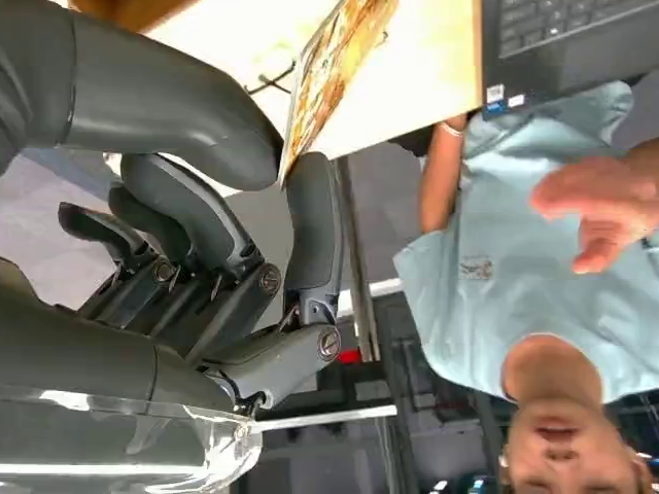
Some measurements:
Prompt: Could you estimate how far the point at <342, 394> is from the camera?
A. 1.9ft
B. 3.2ft
C. 1.1ft
Response: B

Prompt: Compared with the point at <327, 443>, is the point at <358, 381> farther from the camera?
A. Yes
B. No
Response: B

Prompt: Compare the depth of the point at <441, 40> and the point at <270, 474>. Which is farther?
A. the point at <441, 40>
B. the point at <270, 474>
Response: B

Prompt: what's the real distance the point at <62, 191> to the point at <327, 443>
A. 16.9ft
B. 9.0ft
Response: B

Prompt: What's the camera's distance to the point at <62, 191>?
A. 12.1ft
B. 6.1ft
C. 24.0ft
Response: B

Prompt: Not the pixel distance, the real one: how far is the point at <358, 381> from the point at <270, 474>?
A. 4.6ft
B. 9.8ft
C. 20.7ft
Response: B

Prompt: Give the 3D distance separating the point at <441, 40> and the point at <342, 394>.
A. 3.6ft
B. 1.7ft
C. 1.2ft
D. 2.5ft
Response: D

Prompt: Need depth of the point at <37, 159> from the camera.
A. 5.4ft
B. 2.9ft
Response: A

